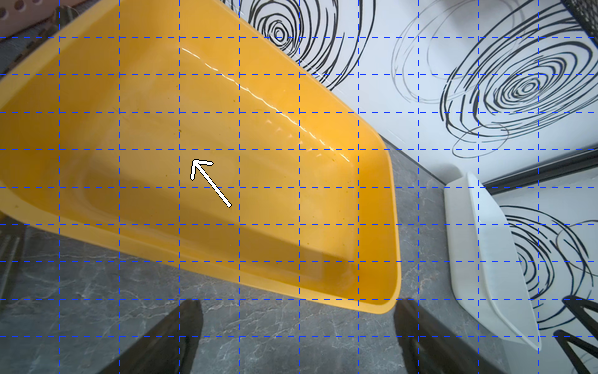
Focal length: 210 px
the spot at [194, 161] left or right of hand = Left
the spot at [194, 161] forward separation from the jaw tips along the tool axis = 15 centimeters
